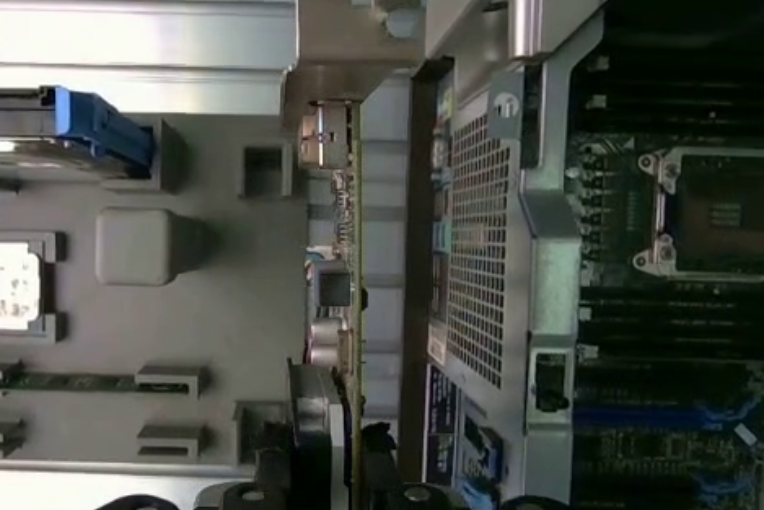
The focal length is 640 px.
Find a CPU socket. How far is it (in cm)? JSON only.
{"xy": [730, 206], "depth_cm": 36.0}
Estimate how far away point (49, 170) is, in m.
0.37
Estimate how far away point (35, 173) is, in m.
0.37
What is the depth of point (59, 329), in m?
0.38
